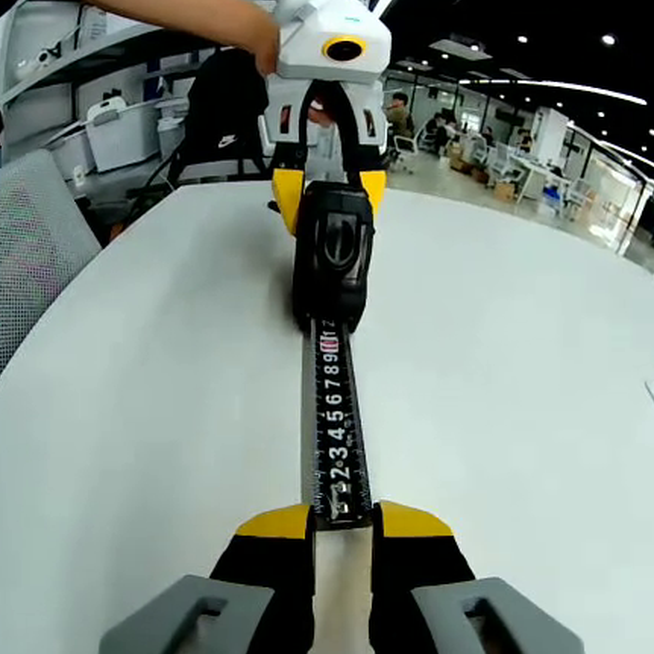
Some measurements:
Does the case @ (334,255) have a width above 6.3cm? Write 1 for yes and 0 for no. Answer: 0
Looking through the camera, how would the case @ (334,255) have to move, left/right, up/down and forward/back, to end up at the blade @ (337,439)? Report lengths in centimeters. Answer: right: 0.3 / down: 9.5 / back: 4.2
